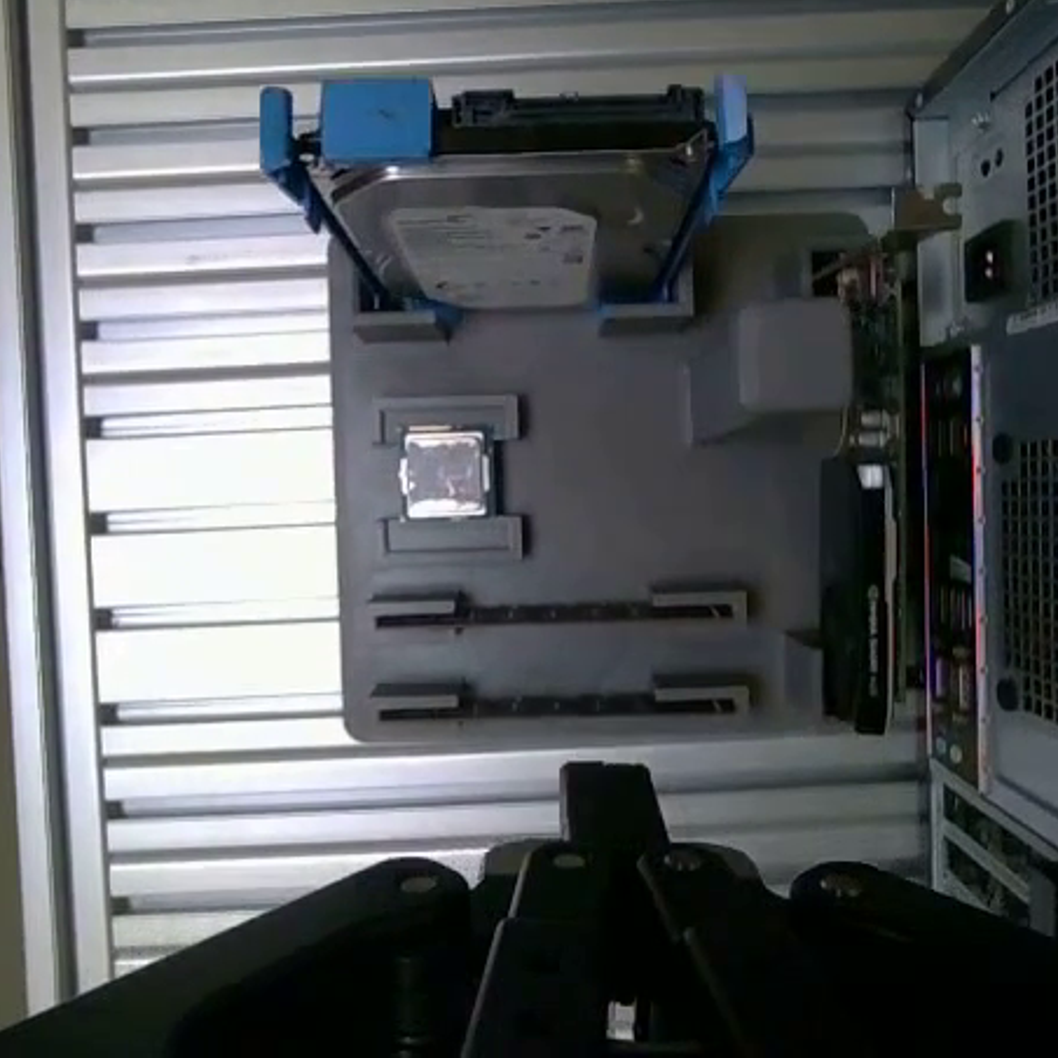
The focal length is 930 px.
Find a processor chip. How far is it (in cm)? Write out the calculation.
Pixel: (443, 462)
Edge pixels: (401, 473), (490, 473)
Size in the image = 490 − 401 = 89 px
True size ≈ 3.4 cm
Distance = focal length × true size / size in the image = 930 × 3.4 / 89 = 35.5 cm
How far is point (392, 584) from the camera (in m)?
0.36
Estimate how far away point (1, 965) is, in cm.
117.3
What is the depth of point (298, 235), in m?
0.38
